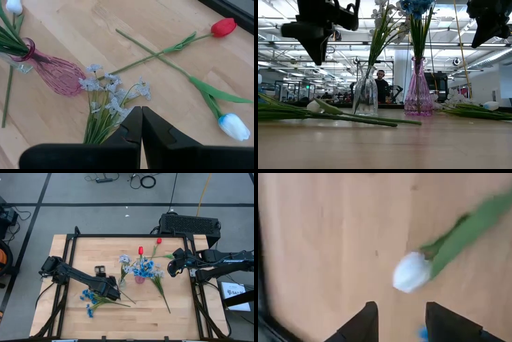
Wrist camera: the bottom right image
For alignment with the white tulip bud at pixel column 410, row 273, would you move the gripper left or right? right
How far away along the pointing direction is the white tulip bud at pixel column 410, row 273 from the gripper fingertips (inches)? 5
